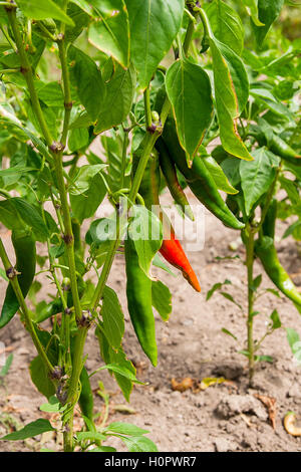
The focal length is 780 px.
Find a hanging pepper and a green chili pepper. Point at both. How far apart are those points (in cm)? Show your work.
Hanging pepper: pixel (168, 231), depth ≈ 71.4 cm
Green chili pepper: pixel (139, 301), depth ≈ 69.8 cm
Offset in the image plane ≈ 6.8 cm
Depth offset = 71.4 − 69.8 = 1.6 cm
Total distance = √(offset in the image plane² + depth offset²) = √(6.8² + 1.6²) = 7.0 cm
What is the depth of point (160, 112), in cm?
67.2
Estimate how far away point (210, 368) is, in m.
1.161
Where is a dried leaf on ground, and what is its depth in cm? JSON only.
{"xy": [270, 407], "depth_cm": 105.1}
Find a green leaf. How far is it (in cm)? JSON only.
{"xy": [229, 95], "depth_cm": 58.3}
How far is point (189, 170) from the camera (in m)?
0.677
